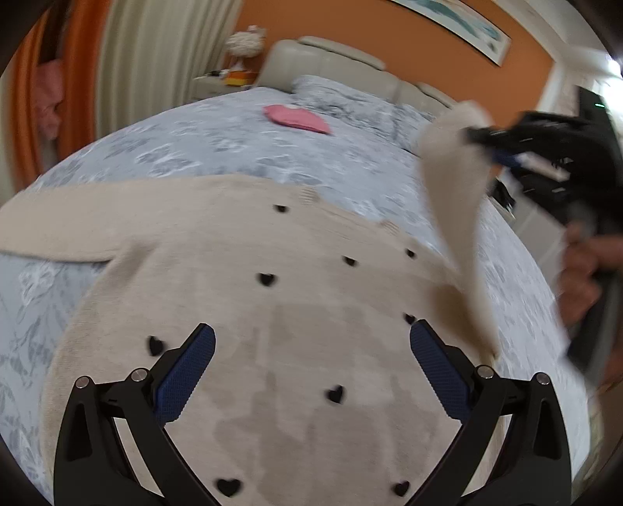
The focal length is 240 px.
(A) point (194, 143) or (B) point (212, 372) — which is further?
(A) point (194, 143)

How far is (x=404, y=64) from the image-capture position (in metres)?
1.27

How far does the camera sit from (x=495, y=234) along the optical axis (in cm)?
76.1

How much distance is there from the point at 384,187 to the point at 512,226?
1936 millimetres

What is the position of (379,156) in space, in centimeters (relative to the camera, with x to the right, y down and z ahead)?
(26.0, -36.8, 83.0)

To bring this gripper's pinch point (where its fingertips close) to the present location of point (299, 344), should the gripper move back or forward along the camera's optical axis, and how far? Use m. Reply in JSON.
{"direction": "forward", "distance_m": 0.083}

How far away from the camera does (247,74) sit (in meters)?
1.36

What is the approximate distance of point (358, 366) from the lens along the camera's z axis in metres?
0.21

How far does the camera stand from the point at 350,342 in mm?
232

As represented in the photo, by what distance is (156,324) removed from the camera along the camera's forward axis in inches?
7.01

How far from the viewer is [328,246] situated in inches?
13.38

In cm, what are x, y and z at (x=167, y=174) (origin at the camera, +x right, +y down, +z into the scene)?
(-24.4, -13.4, 33.9)

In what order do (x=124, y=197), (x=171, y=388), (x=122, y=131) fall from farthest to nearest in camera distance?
(x=122, y=131) > (x=124, y=197) > (x=171, y=388)

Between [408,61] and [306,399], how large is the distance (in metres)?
2.03

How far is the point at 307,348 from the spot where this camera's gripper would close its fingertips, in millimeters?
97

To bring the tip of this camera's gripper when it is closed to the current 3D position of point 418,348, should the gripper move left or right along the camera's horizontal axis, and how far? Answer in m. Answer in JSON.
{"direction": "right", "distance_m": 0.051}

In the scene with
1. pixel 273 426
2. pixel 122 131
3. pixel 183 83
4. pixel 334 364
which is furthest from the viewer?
pixel 183 83

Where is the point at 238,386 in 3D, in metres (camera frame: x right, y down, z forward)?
(-0.058, 0.107, 0.165)

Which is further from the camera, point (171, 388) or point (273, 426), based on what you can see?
point (273, 426)

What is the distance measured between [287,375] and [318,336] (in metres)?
0.05

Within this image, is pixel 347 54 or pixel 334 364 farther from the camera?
pixel 347 54

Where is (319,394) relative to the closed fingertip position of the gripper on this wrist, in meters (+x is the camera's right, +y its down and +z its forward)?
(0.008, 0.087, 0.052)

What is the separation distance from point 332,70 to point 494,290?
1.54m

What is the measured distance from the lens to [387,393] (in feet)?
0.65

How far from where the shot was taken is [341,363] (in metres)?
0.21

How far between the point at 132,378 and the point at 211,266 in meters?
0.20

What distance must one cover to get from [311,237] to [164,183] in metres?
0.25
